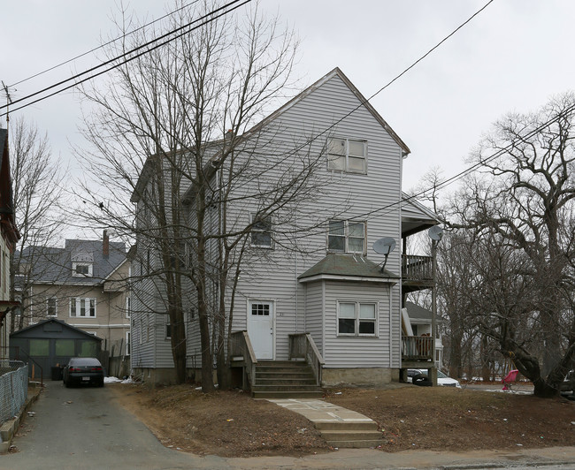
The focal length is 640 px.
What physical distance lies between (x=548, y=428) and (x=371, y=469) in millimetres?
6449

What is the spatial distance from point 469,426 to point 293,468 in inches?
226

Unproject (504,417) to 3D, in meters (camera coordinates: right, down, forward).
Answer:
(5.41, 4.55, 16.03)

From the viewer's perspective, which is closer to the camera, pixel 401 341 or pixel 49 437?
pixel 49 437

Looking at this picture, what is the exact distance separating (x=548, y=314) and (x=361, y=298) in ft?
23.6

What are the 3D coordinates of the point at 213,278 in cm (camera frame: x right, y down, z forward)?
(-217, 129, 1891)

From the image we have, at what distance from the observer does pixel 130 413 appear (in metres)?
18.4

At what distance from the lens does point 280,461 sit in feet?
38.5

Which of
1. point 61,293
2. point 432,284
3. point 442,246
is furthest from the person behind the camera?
point 61,293

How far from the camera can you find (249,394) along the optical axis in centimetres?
1888

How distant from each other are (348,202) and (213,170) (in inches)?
207

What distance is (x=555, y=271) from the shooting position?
16.1 m

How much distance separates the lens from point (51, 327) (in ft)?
126

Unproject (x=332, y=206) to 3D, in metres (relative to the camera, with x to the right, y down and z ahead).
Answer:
(1.61, -1.03, 23.12)

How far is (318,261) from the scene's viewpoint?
22922 mm

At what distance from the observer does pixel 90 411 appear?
1898 cm

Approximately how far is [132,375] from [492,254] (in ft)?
75.4

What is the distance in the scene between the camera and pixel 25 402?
18297 mm

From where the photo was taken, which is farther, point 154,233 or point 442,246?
point 442,246

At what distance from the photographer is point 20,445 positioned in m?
12.5

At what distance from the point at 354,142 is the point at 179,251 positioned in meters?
8.47

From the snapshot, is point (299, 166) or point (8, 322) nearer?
point (299, 166)

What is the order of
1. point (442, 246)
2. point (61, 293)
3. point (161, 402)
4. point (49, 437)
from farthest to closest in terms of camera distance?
point (61, 293), point (442, 246), point (161, 402), point (49, 437)
